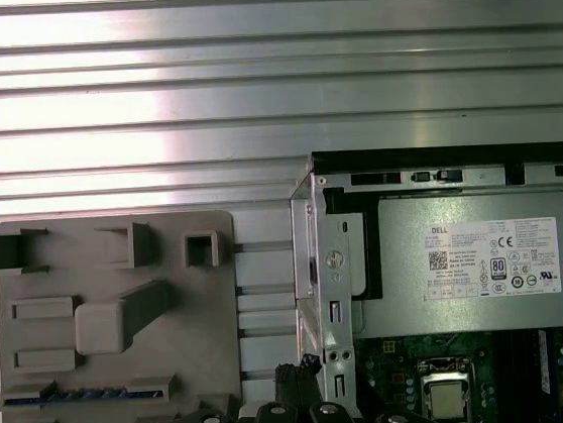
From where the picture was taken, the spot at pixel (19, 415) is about 13.7 inches away.
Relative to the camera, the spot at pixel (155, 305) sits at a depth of 12.9 inches.
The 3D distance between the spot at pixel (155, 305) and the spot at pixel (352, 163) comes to 8.3 inches.
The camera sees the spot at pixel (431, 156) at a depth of 8.4 inches.
